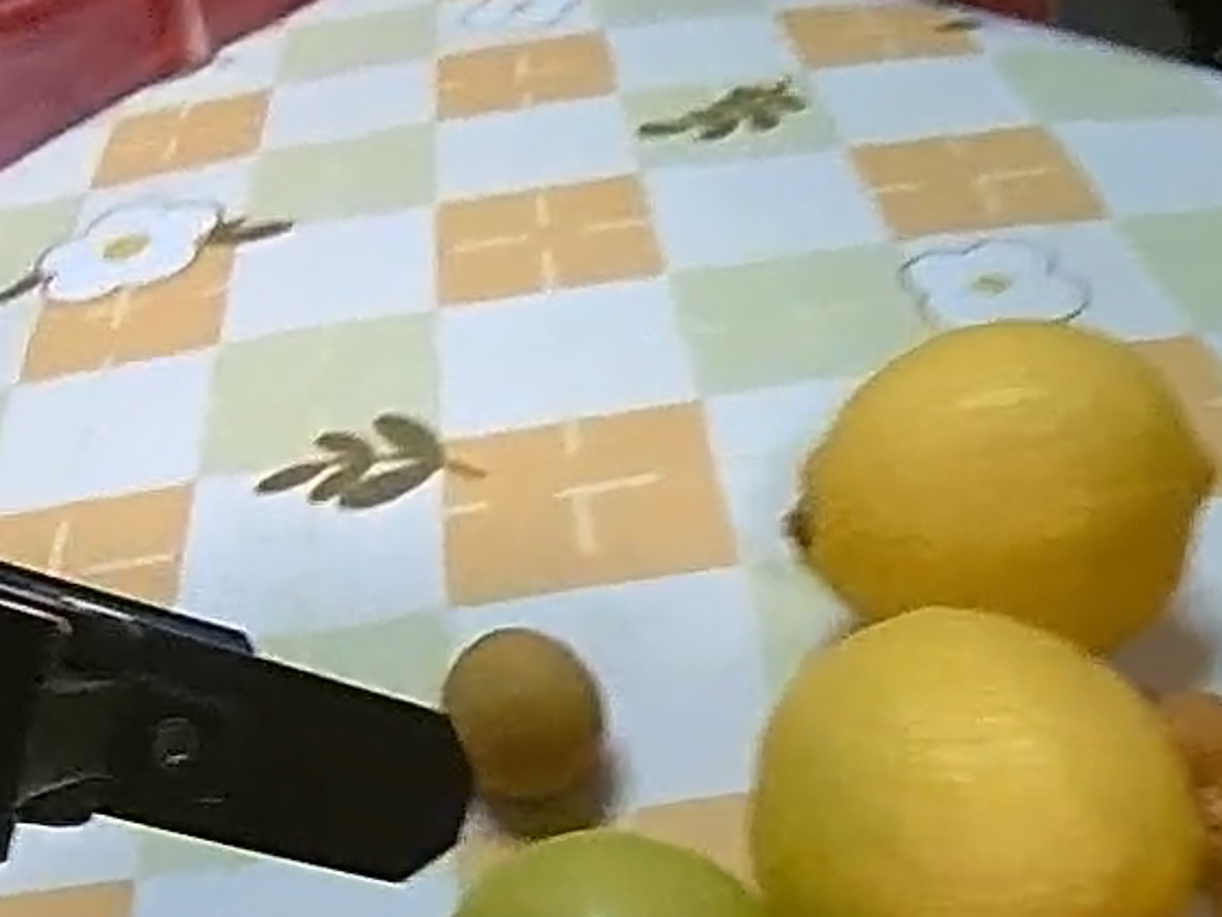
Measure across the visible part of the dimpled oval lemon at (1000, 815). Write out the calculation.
Actual size ≈ 5.6 cm
Edges: (759, 889), (1178, 761)
Size in pixels = √((1178 − 759)² + (889 − 761)²) = 438 px
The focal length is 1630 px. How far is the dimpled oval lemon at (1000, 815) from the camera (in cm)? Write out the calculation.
Distance from the camera = focal length × actual size / size in pixels = 1630 × 5.6 / 438 = 20.8 cm
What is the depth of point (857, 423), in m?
0.255
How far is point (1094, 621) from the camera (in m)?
0.245
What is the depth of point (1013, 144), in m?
0.418
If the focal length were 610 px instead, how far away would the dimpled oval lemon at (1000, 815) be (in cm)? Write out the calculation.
Distance from the camera = focal length × actual size / size in pixels = 610 × 5.6 / 438 = 7.8 cm
